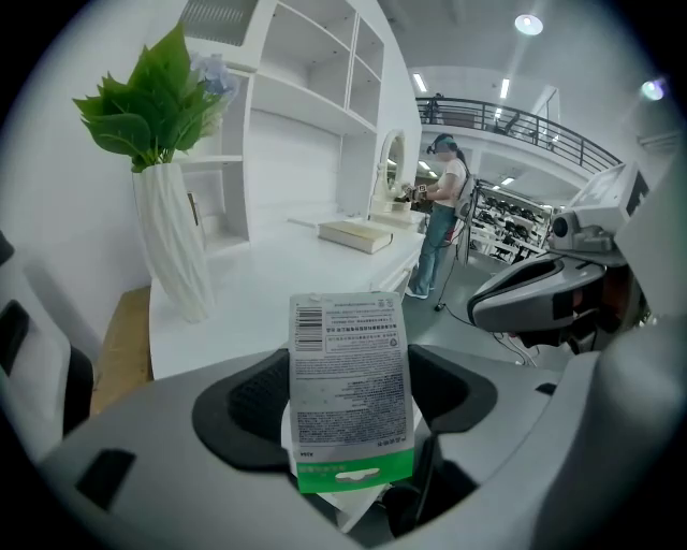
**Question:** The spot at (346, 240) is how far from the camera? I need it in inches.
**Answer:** 20 inches or so.

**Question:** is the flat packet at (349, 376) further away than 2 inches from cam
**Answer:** Yes

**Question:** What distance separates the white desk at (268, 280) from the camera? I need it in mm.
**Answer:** Estimated at 300 millimeters.

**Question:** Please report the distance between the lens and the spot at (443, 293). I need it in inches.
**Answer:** I'd estimate 69 inches.

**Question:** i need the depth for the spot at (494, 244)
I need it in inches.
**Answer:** I'd say 130 inches.

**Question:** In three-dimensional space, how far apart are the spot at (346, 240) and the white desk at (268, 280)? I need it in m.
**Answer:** Around 0.28 meters, point to point.

